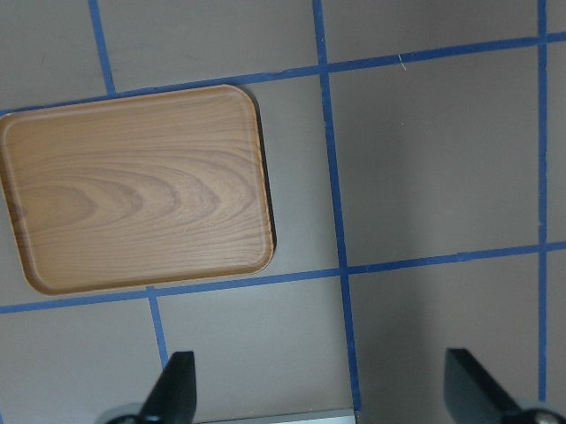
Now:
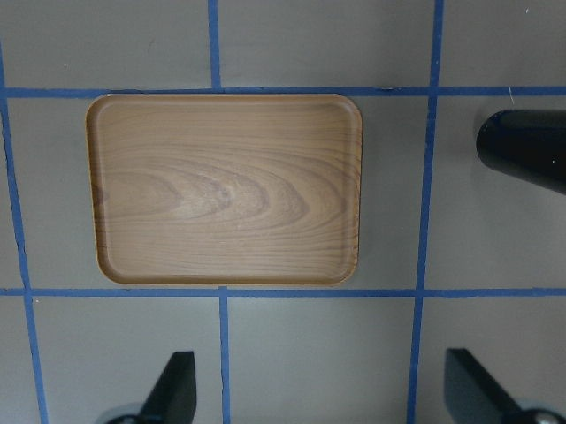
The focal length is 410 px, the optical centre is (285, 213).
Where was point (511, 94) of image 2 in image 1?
[402, 61]
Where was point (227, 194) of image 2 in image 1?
[139, 196]
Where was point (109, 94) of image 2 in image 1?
[9, 113]
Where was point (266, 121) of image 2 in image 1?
[164, 120]
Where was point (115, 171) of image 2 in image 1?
[28, 187]
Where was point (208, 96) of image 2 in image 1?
[103, 103]
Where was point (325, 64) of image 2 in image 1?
[212, 56]
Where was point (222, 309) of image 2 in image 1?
[153, 309]
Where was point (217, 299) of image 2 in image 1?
[146, 299]
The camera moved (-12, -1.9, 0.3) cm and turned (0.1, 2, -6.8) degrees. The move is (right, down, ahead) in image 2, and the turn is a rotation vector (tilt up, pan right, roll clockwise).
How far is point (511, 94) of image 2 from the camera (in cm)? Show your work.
In image 1: (402, 61)
Lens distortion: small
Corrected for the turn = (402, 61) rotated by (-0.1, -2, 6.8) degrees = (404, 77)
Parallax in x = 404 − 511 = -107 px
Pixels from centre = 404 − 285 = 119 px
Depth = (focal length × move right − pixels from centre × move ahead) ÷ parallax = (410 × (-12) − 119 × 0.3) ÷ (-107) = (-4920 − 35.7) ÷ (-107) = -4955.7 ÷ (-107) = 46.3 cm
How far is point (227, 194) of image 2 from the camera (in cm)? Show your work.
In image 1: (139, 196)
Lens distortion: small
Corrected for the turn = (139, 196) rotated by (-0.1, -2, 6.8) degrees = (126, 178)
Parallax in x = 126 − 227 = -101 px
Pixels from centre = 126 − 285 = -159 px
Depth = (focal length × move right − pixels from centre × move ahead) ÷ parallax = (410 × (-12) − (-159) × 0.3) ÷ (-101) = (-4920 − (-47.7)) ÷ (-101) = -4872.3 ÷ (-101) = 48.2 cm
